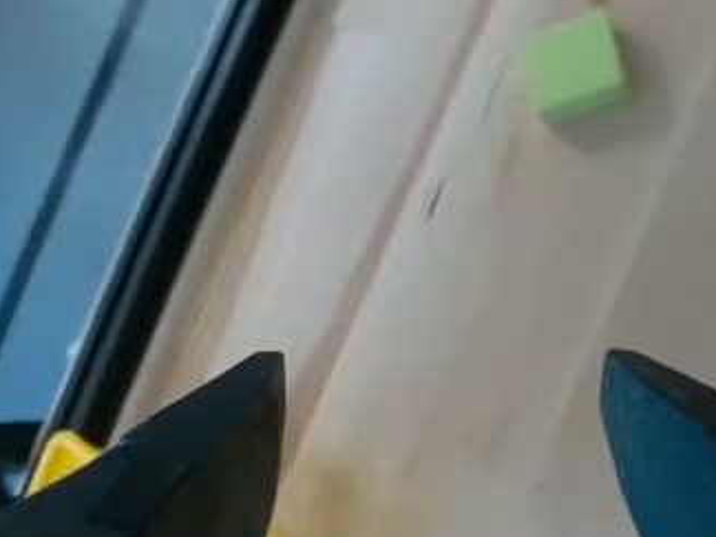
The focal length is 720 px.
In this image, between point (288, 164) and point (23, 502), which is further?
point (288, 164)

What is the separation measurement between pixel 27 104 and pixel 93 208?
1.523 feet

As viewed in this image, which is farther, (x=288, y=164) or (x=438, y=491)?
(x=288, y=164)

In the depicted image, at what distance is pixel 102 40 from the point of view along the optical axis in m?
1.90

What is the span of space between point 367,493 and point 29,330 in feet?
5.72

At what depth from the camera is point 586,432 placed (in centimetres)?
23.1

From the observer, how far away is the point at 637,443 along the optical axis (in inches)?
3.67

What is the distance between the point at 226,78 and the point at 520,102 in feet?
0.44

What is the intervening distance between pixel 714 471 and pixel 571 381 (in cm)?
16.5

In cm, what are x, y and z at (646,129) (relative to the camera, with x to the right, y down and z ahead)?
(9.9, -4.8, 23.9)

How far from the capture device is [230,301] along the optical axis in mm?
318

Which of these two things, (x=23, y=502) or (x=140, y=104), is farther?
(x=140, y=104)

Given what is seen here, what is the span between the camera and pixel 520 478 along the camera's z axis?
0.24 metres

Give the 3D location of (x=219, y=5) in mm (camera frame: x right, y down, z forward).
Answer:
(-323, -620, 1693)

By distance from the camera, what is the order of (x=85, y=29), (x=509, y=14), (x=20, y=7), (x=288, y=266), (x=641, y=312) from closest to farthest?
(x=641, y=312)
(x=509, y=14)
(x=288, y=266)
(x=85, y=29)
(x=20, y=7)

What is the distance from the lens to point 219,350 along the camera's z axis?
1.036 feet

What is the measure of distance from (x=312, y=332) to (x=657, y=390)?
21.2cm

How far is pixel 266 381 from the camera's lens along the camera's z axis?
0.309ft

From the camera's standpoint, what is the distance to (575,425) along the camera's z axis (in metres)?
0.23

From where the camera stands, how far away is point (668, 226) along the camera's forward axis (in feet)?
0.76

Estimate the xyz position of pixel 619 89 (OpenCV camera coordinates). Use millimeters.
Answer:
(88, -60, 236)

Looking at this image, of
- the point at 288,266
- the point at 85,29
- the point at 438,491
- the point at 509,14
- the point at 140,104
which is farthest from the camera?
the point at 85,29

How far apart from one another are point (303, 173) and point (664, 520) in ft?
0.80
